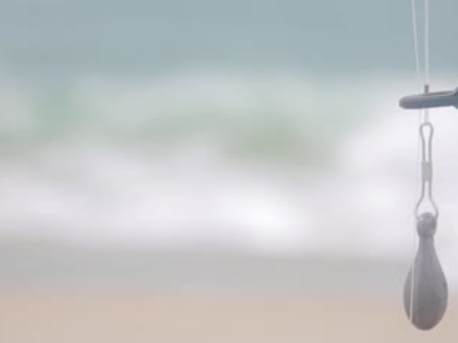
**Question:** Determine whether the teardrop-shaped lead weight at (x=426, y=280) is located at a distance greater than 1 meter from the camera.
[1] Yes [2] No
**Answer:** 2

